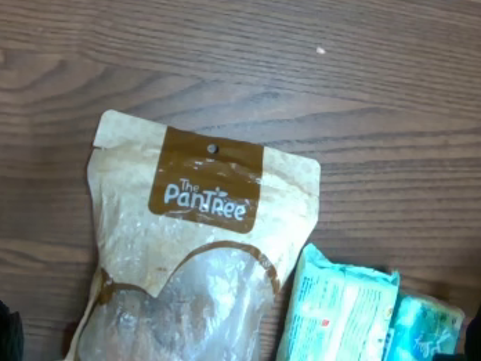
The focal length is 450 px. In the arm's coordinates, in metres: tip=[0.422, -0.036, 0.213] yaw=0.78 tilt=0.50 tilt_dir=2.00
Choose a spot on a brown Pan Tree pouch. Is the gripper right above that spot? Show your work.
Brown Pan Tree pouch: at (208, 201)
Where the gripper would land: (174, 226)
Gap right in the image ≈ 0.022 m
Gap up in the image ≈ 0.015 m
Image right, in the arm's axes = (cos(yaw), sin(yaw)) = (cos(0.78), sin(0.78)) = (0.711, 0.703)
Image up, in the arm's axes = (-sin(yaw), cos(yaw)) = (-0.703, 0.711)
Move = gap right · image right + gap up · image up = 0.022 · (0.711, 0.703) + 0.015 · (-0.703, 0.711) = (0.005, 0.026) m
Target = tip + move = (0.422, -0.036) + (0.005, 0.026) = (0.427, -0.010) m
Length of the move = √(0.005² + 0.026²) = 0.026 m
Lined up (within 0.02 m)? 0.026 ≥ 0.02, so no
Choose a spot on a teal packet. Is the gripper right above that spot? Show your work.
Teal packet: at (343, 300)
Where the gripper would land: (174, 226)
Gap right in the image ≈ 0.114 m
Gap up in the image ≈ -0.052 m
Image right, in the arm's axes = (cos(yaw), sin(yaw)) = (cos(0.78), sin(0.78)) = (0.711, 0.703)
Image up, in the arm's axes = (-sin(yaw), cos(yaw)) = (-0.703, 0.711)
Move = gap right · image right + gap up · image up = 0.114 · (0.711, 0.703) + (-0.052) · (-0.703, 0.711) = (0.118, 0.043) m
Target = tip + move = (0.422, -0.036) + (0.118, 0.043) = (0.540, 0.007) m
Length of the move = √(0.118² + 0.043²) = 0.126 m
Lined up (within 0.02 m)? 0.126 ≥ 0.02, so no
